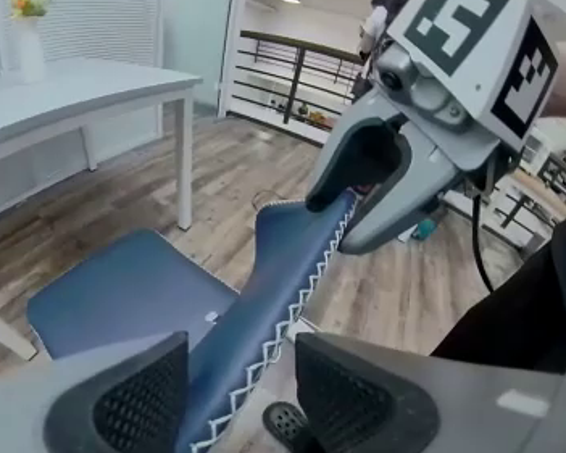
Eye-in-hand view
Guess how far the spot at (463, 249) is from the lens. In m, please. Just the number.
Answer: 1.77
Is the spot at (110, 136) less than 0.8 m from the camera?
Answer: no
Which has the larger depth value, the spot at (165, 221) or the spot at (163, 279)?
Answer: spot at (165, 221)
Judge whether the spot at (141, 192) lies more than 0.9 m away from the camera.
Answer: yes
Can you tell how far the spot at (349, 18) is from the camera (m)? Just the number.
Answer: 2.73
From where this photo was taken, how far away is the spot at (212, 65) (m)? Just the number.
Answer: 2.15
